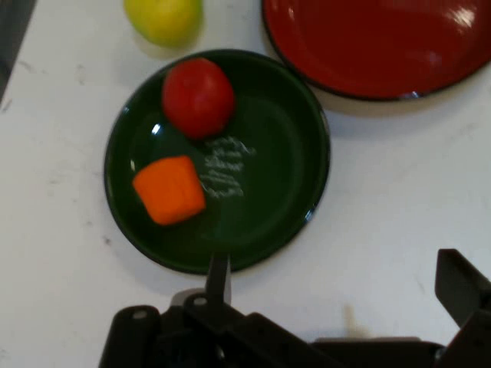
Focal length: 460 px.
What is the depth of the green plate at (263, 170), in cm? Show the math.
Actual size ≈ 22.2 cm
Edge pixels: (105, 161), (329, 161)
Size in pixels = 329 - 105 = 224 px
Distance = focal length × actual size / size in pixels = 460 × 22.2 / 224 = 45.6 cm
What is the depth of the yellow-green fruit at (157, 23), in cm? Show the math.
Actual size ≈ 6.8 cm
Edge pixels: (132, 23), (199, 23)
Size in pixels = 199 - 132 = 67 px
Distance = focal length × actual size / size in pixels = 460 × 6.8 / 67 = 46.7 cm
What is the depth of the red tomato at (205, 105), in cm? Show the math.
Actual size ≈ 7.2 cm
Edge pixels: (170, 70), (225, 124)
Size in pixels = √((225 - 170)² + (124 - 70)²) = 77 px
Distance = focal length × actual size / size in pixels = 460 × 7.2 / 77 = 43.0 cm
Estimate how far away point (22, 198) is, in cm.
51.2
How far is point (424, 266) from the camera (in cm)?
39.9
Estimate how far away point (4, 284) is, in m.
0.49
